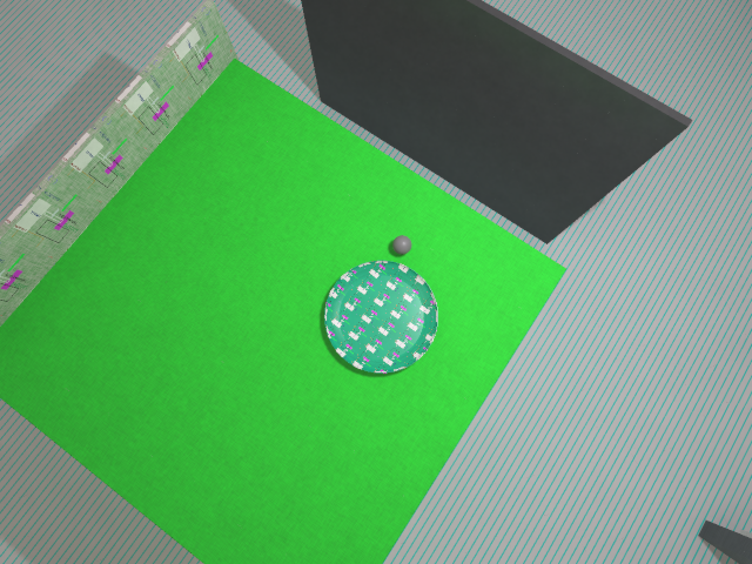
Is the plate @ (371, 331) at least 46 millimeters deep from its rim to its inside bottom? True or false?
false
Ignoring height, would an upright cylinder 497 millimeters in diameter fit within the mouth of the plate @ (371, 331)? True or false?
false
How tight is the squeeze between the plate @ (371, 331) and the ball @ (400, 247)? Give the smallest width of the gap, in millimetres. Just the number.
24
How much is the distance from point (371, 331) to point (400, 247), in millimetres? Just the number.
219
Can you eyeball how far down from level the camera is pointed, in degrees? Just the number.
77
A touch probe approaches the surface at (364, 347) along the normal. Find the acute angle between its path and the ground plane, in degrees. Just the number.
90
